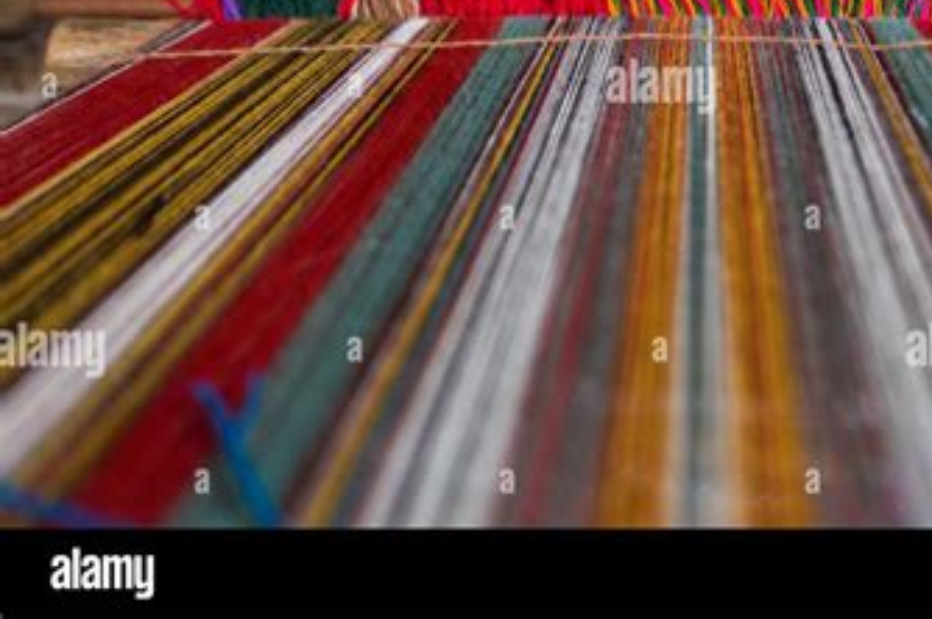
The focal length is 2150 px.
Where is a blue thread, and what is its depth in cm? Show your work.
Pixel: (238, 447)
Opposite edges: (207, 383), (269, 525)
Size in the image = sqrt((269 - 207)^2 + (525 - 383)^2) = 155 px
True size: about 5.8 cm
Distance from the camera = focal length * true size / size in the image = 2150 * 5.8 / 155 = 80.5 cm
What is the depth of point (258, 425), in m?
0.82
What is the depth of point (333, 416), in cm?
82.6
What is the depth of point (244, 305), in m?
0.89
